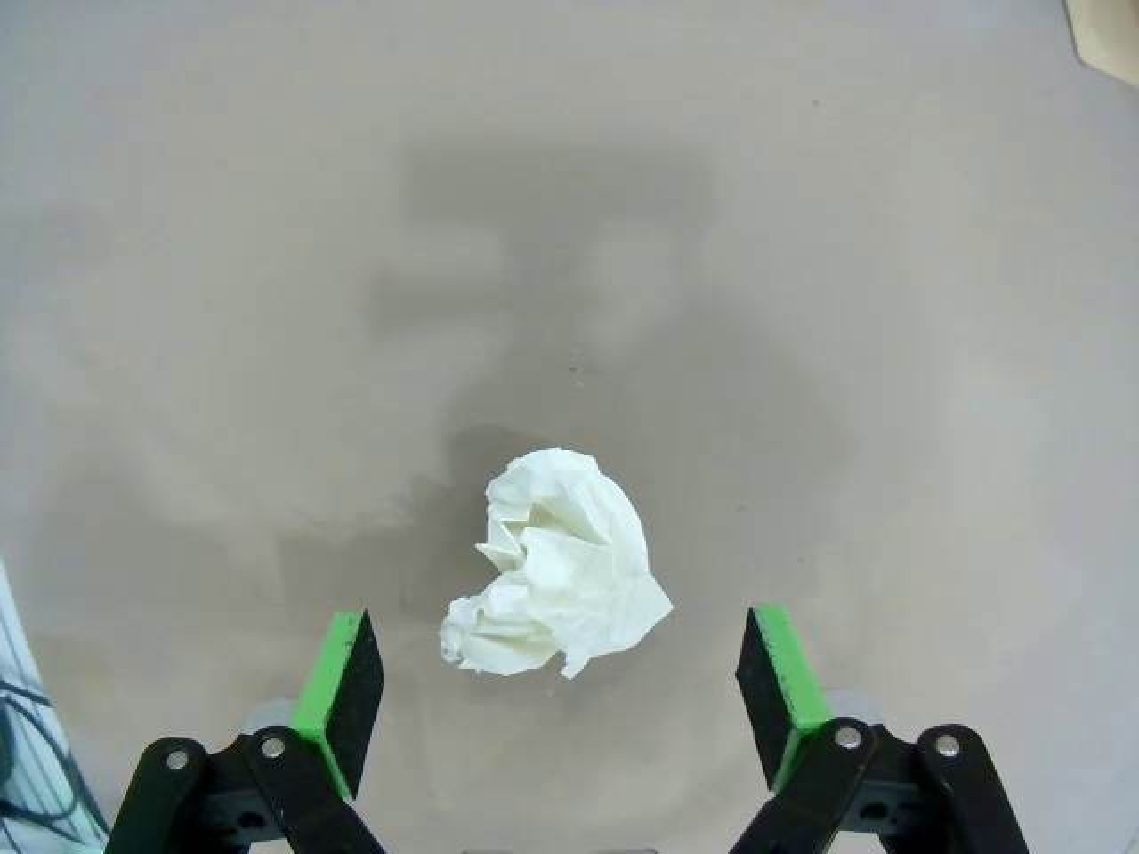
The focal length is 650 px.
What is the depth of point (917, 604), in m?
0.19
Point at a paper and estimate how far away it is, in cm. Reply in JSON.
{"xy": [575, 591], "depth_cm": 14.4}
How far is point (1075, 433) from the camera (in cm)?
17.9
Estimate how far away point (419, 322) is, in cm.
15.9
